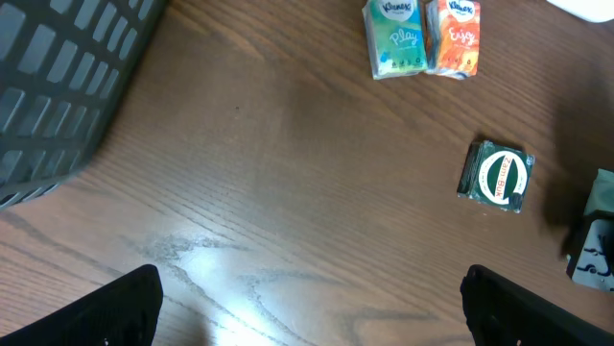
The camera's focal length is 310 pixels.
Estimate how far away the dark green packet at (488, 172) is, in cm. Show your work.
True size ~ 6.8 cm
Edges: (466, 166), (528, 185)
Apparent size = sqrt((528 - 466)**2 + (185 - 166)**2) = 65 px
Distance = focal length * true size / apparent size = 310 * 6.8 / 65 = 32.4 cm
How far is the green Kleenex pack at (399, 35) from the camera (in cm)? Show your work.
True size ~ 5.2 cm
Edges: (368, 40), (422, 33)
Apparent size = sqrt((422 - 368)**2 + (40 - 33)**2) = 54 px
Distance = focal length * true size / apparent size = 310 * 5.2 / 54 = 29.9 cm
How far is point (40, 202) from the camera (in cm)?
29.7
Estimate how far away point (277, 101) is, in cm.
31.9
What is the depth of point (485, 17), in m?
0.343
